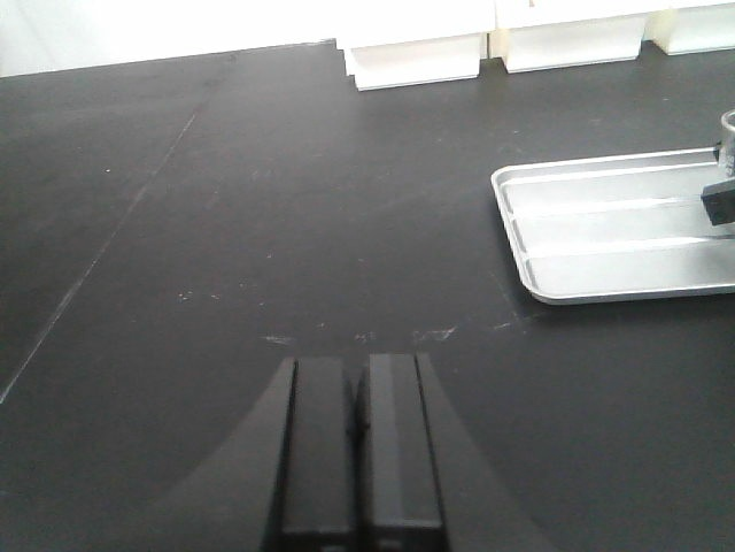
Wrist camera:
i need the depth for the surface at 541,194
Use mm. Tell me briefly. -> Somewhere near 396mm.
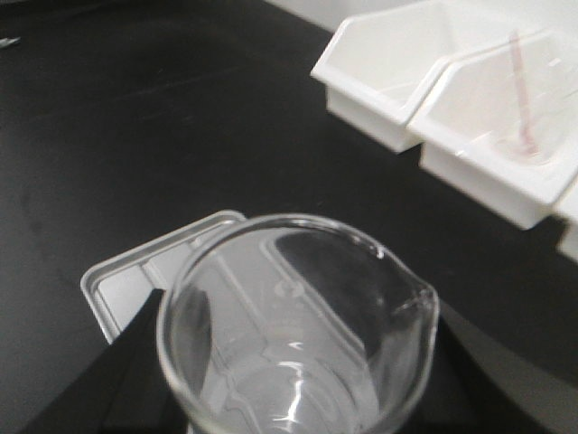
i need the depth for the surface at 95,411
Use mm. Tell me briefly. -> Somewhere near 71mm.
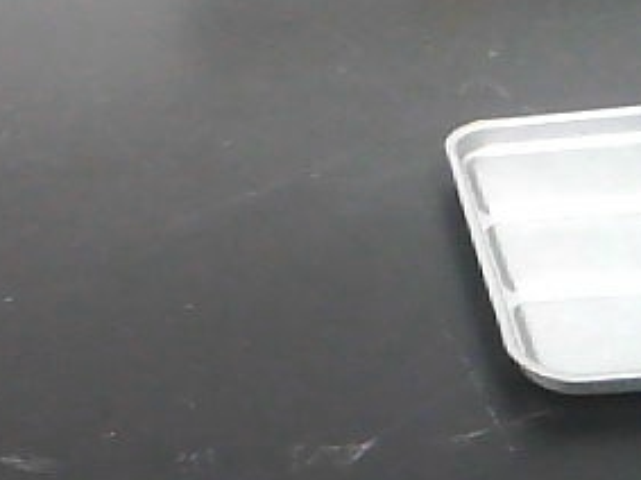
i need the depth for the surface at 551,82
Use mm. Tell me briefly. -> Somewhere near 476mm.
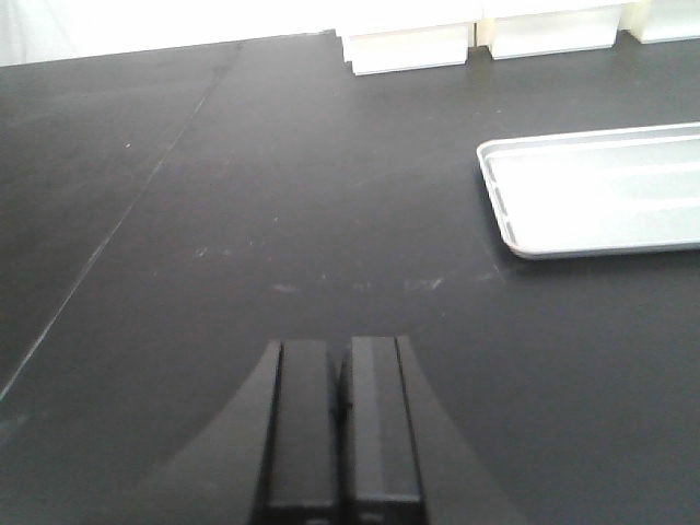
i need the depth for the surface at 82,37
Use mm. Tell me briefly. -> Somewhere near 857mm.
